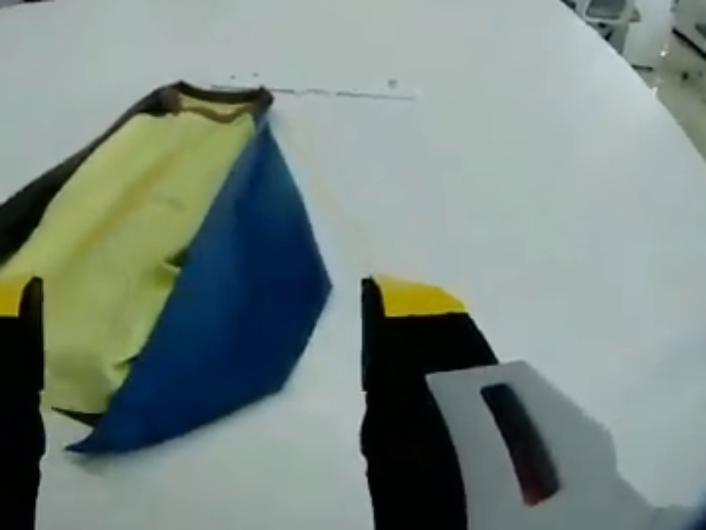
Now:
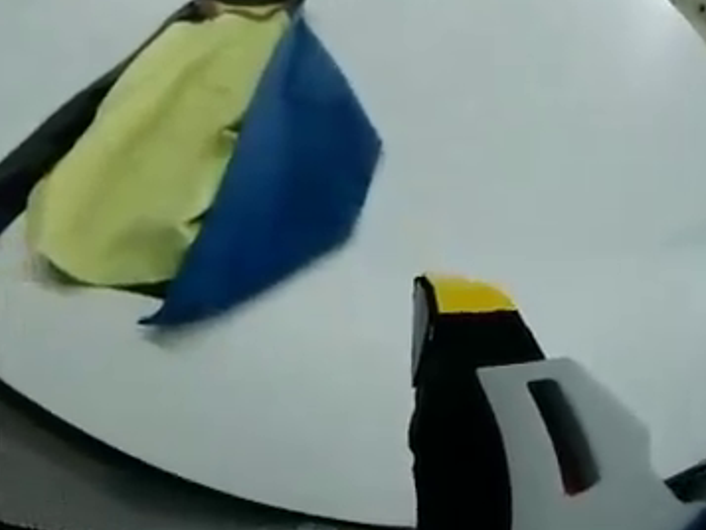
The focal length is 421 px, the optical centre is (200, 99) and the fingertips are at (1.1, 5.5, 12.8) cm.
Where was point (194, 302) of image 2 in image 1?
[127, 433]
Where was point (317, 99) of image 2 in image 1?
[273, 220]
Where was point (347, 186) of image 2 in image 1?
[290, 329]
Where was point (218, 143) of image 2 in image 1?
[160, 273]
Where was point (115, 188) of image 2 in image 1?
[56, 303]
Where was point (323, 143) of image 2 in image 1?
[272, 272]
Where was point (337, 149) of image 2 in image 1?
[286, 282]
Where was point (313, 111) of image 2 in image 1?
[267, 234]
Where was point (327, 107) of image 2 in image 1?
[281, 231]
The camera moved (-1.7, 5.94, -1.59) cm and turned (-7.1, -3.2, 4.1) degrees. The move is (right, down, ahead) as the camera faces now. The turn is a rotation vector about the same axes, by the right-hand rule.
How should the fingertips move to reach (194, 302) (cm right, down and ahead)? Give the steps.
In image 1: (127, 433)
Lens distortion: too large to triangulate
Estimated depth ~ 22.4 cm
Right of the camera ~ -0.3 cm
Down from the camera ~ 11.8 cm
From the fingertips = (right, down, depth) - fingertips = (-0.3, 11.8, 22.4) - (1.1, 5.5, 12.8) = (-1.4, 6.3, 9.6) cm
Between the fingers? no
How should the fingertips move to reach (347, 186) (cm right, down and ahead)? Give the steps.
In image 1: (290, 329)
Lens distortion: too large to triangulate
Estimated depth ~ 28.1 cm
Right of the camera ~ 10.4 cm
Down from the camera ~ 6.2 cm
From the fingertips = (right, down, depth) - fingertips = (10.4, 6.2, 28.1) - (1.1, 5.5, 12.8) = (9.3, 0.7, 15.3) cm
Between the fingers? no
